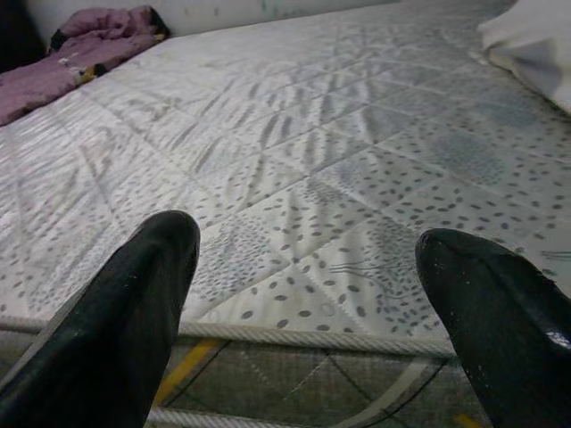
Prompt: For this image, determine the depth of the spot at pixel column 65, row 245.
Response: The camera sees the spot at pixel column 65, row 245 at a depth of 0.377 m.

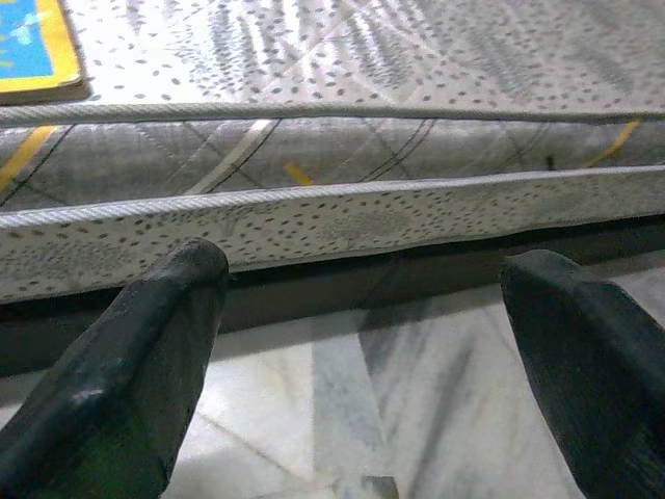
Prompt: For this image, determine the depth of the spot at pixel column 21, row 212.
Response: The camera sees the spot at pixel column 21, row 212 at a depth of 0.298 m.

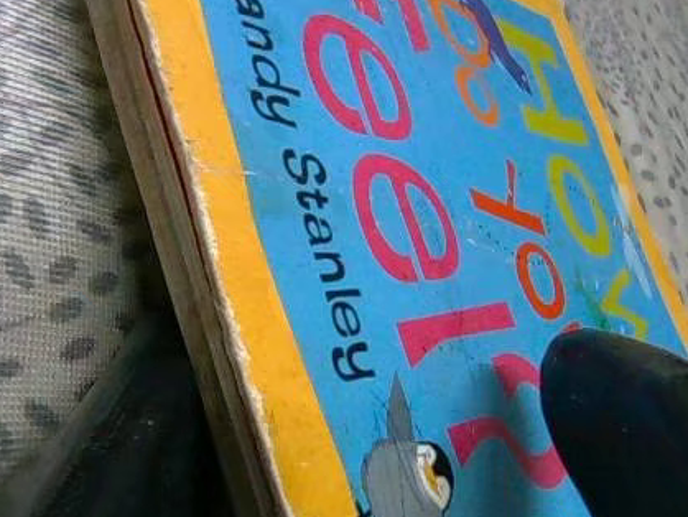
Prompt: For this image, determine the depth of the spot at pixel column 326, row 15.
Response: The camera sees the spot at pixel column 326, row 15 at a depth of 0.117 m.

